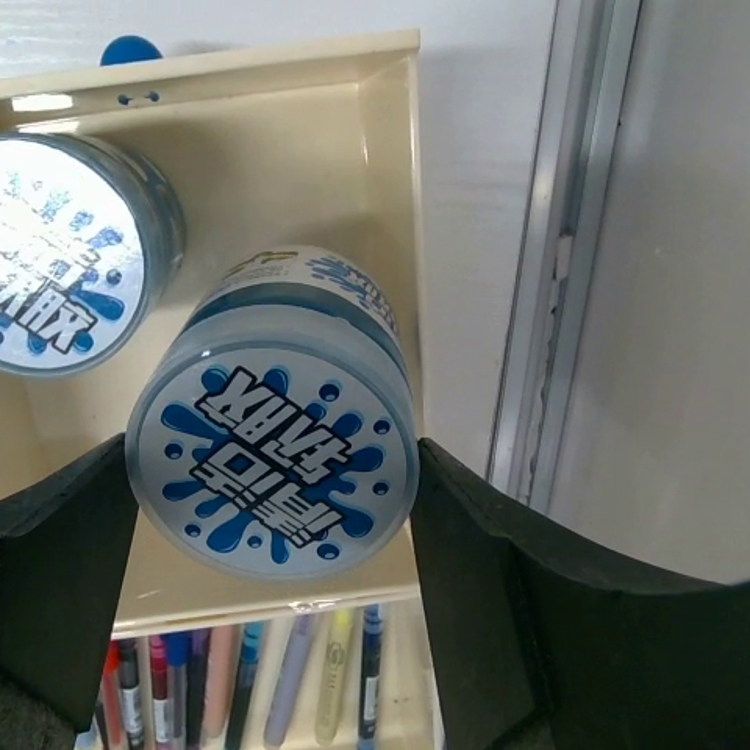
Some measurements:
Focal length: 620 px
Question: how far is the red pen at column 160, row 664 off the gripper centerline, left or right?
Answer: 5.8 centimeters left

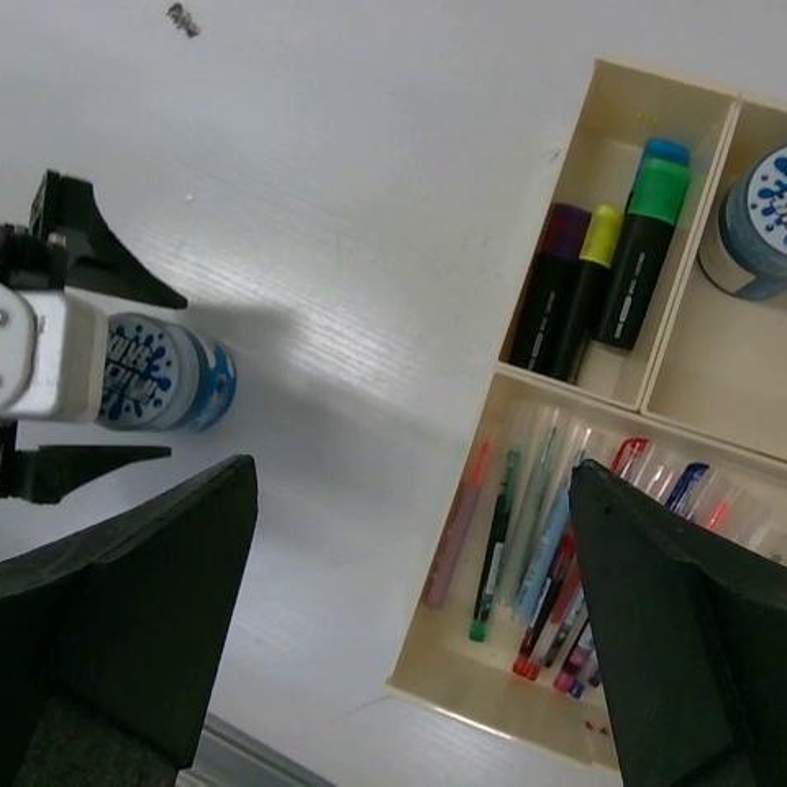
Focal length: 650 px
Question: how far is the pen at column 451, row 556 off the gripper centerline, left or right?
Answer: 1.4 centimeters right

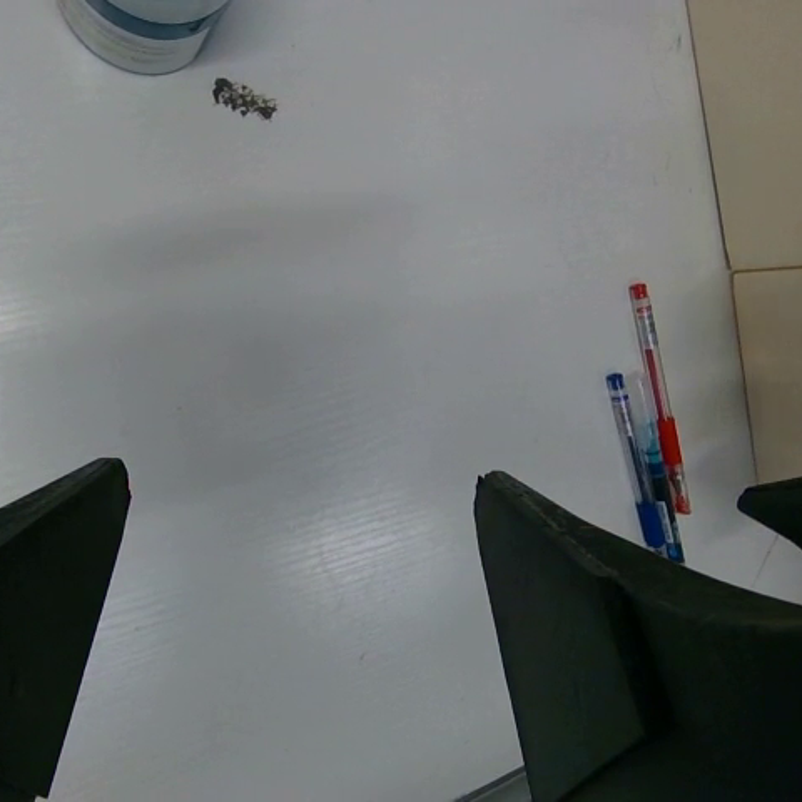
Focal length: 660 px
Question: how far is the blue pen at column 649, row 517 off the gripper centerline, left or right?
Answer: 20.3 centimeters right

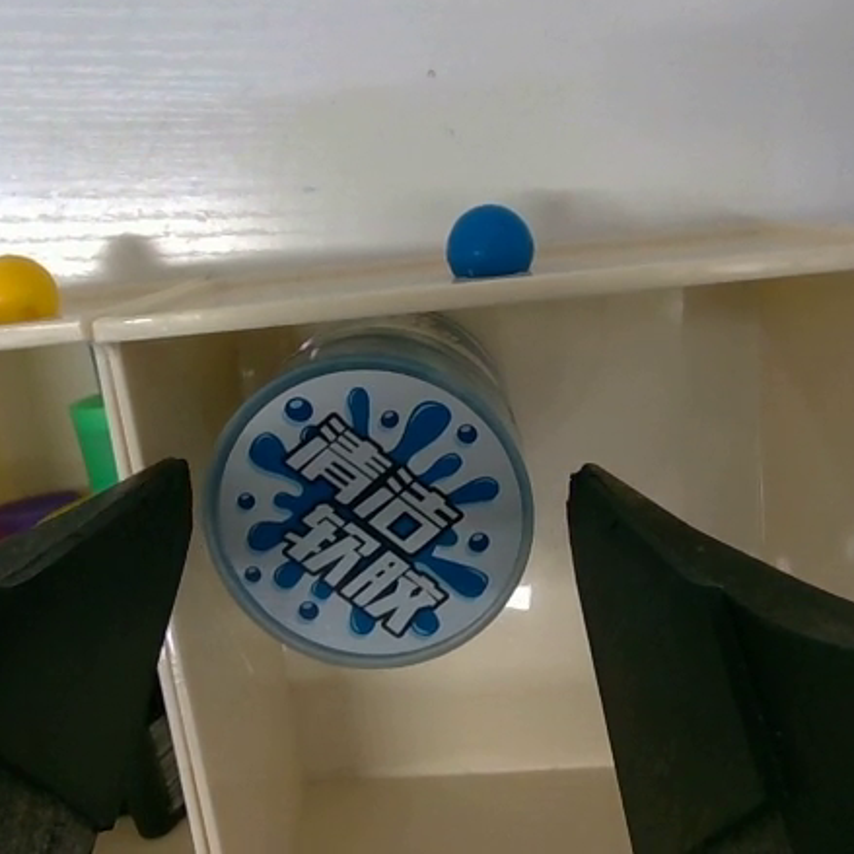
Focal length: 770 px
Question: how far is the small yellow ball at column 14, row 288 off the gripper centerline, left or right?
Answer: 8.2 centimeters left

